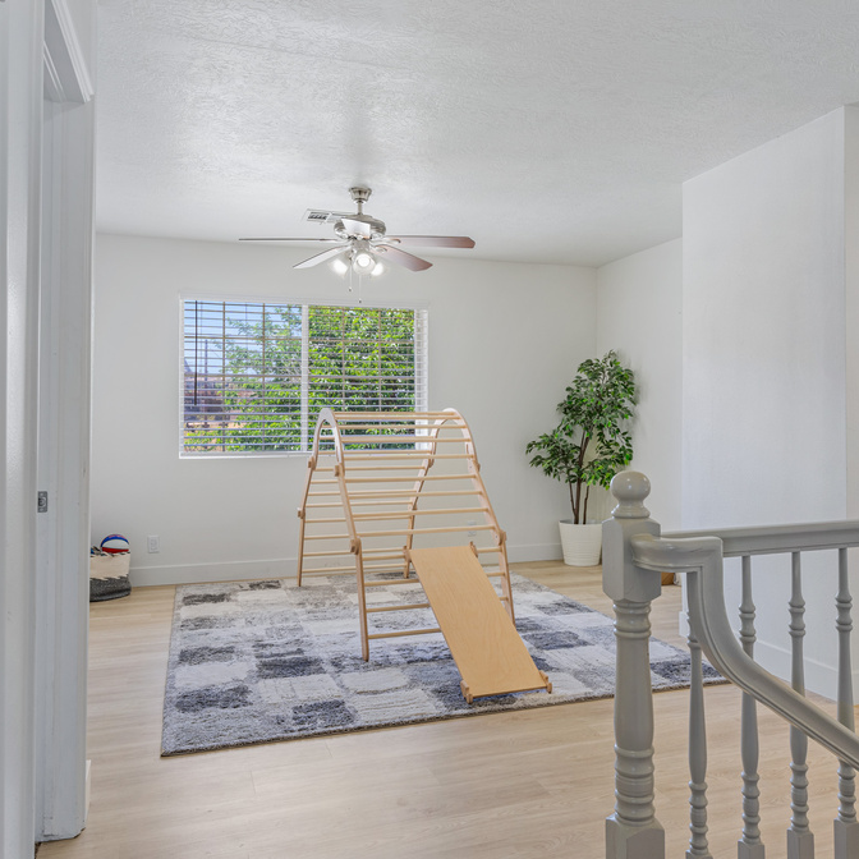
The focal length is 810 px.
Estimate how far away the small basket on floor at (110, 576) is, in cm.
535.5
